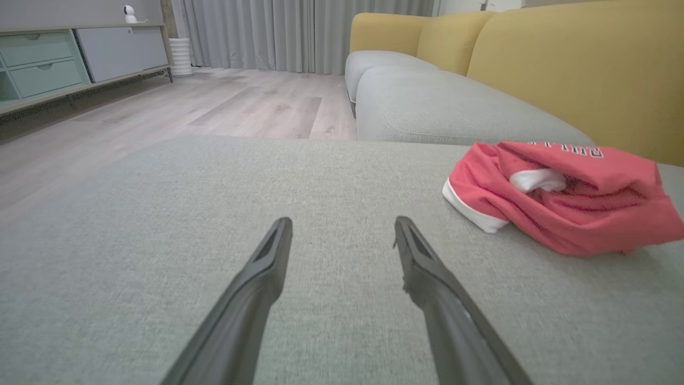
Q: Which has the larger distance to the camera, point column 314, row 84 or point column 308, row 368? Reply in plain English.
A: Ranking point column 314, row 84 and point column 308, row 368 by depth, the farther comes out as point column 314, row 84.
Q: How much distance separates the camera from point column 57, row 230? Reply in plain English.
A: The estimated depth of point column 57, row 230 from the camera is 0.216 meters.
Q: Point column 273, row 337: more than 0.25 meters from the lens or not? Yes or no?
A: no
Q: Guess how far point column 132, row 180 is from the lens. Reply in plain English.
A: Point column 132, row 180 is at a depth of 0.289 meters.
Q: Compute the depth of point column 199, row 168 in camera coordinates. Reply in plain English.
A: Point column 199, row 168 sits 0.309 meters from the camera.
